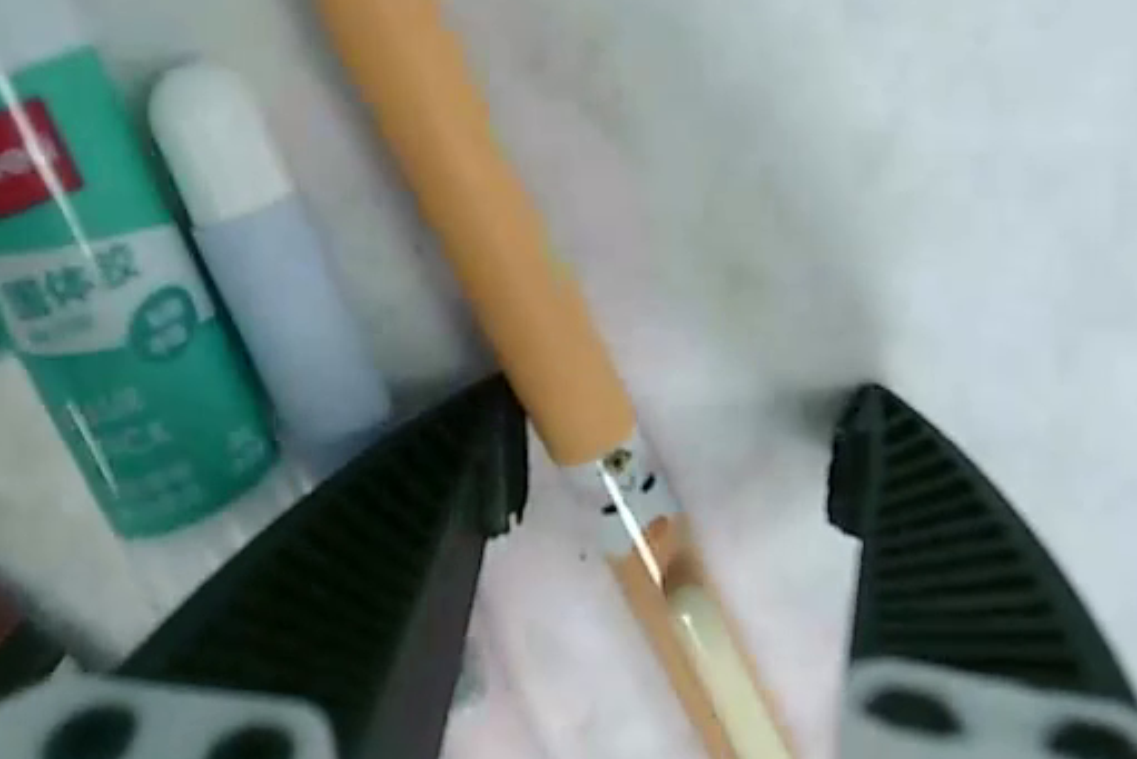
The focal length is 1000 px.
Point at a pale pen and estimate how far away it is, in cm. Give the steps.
Pixel: (272, 250)
Endpoints: (215, 287), (318, 239)
Apparent size = √((318 − 215)² + (287 − 239)²) = 114 px
Actual size ≈ 1.2 cm
Distance from the camera = focal length × actual size / apparent size = 1000 × 1.2 / 114 = 10.5 cm
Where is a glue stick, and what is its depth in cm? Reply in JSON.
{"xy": [70, 265], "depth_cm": 10.4}
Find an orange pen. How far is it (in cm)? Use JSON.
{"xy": [448, 174], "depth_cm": 11.0}
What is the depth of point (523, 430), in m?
0.127
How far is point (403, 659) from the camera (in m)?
0.090
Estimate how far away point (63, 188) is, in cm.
10.3
